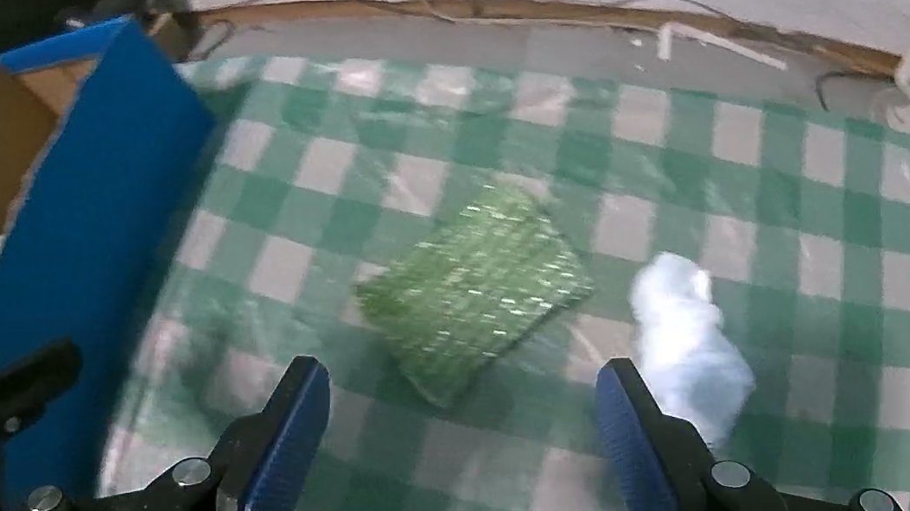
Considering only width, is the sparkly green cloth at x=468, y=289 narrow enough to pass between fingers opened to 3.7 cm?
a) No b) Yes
a)
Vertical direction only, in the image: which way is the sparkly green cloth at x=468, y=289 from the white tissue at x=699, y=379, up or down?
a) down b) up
b)
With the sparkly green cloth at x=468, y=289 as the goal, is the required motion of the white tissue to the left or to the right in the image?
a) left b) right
a)
